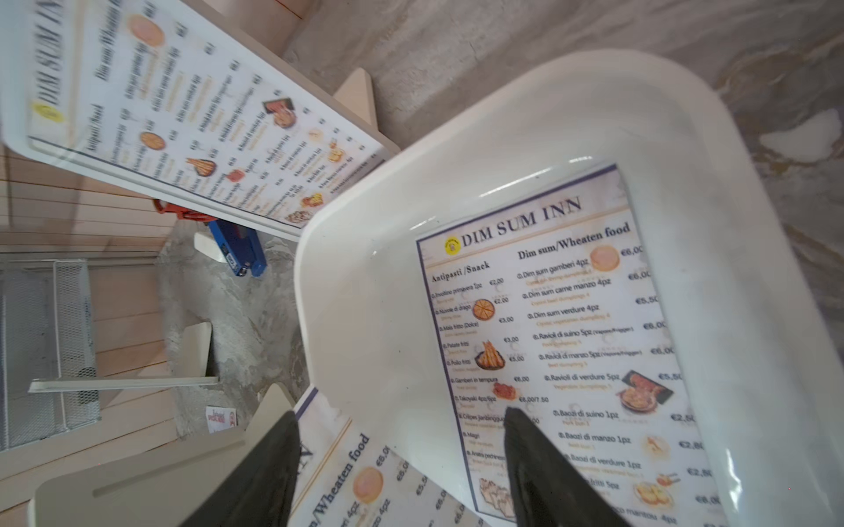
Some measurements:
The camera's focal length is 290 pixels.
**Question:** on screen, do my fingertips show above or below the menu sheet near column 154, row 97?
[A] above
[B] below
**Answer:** B

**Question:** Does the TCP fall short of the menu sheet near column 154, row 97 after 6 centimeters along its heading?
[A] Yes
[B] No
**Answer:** A

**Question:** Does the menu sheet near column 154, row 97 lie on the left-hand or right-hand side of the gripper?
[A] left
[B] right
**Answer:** A

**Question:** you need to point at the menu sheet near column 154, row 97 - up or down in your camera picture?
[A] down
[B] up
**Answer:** B

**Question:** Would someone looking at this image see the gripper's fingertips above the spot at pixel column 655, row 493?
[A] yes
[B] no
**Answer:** A

